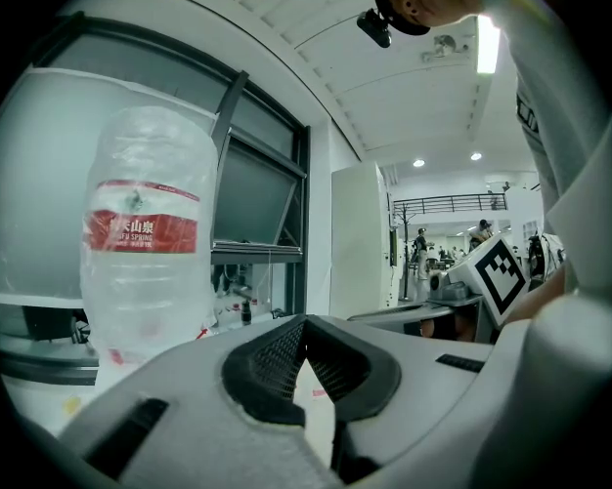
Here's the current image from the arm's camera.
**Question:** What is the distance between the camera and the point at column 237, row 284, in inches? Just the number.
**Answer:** 54.5

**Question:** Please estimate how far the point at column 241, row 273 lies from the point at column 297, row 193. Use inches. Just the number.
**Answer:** 39.2

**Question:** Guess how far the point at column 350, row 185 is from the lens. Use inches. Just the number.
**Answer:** 46.7

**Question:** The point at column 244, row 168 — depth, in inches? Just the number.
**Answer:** 40.7

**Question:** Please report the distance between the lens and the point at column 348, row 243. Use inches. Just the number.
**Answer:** 45.9

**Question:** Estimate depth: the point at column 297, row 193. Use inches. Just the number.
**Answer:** 56.4

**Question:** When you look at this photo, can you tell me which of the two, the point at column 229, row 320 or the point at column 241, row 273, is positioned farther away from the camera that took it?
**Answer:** point at column 241, row 273

